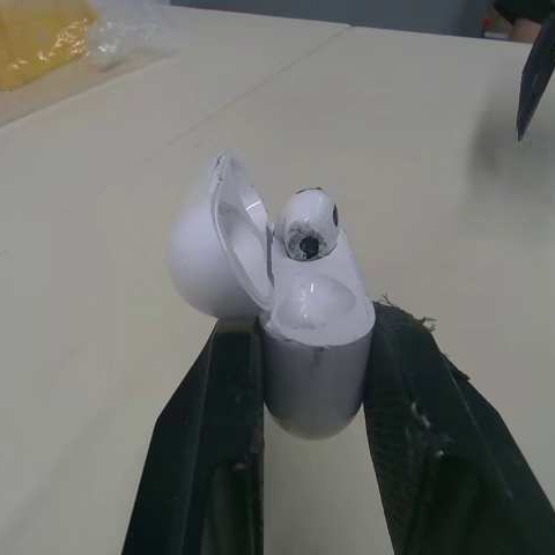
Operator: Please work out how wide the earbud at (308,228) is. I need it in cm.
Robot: 1.3 centimetres
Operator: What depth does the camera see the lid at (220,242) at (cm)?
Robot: 7.0 centimetres
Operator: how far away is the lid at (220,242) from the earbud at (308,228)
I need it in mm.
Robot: 23 millimetres
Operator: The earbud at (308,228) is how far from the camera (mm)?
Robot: 87 millimetres
